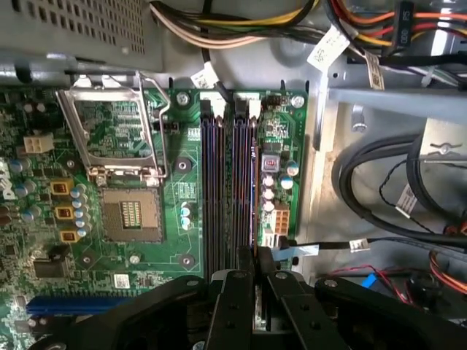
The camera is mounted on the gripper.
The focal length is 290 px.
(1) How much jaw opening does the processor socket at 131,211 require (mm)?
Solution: 40 millimeters
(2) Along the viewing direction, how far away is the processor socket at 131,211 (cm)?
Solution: 20.2 centimeters
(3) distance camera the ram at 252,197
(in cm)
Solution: 19.0 centimeters
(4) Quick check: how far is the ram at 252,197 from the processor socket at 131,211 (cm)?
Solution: 8.6 centimeters
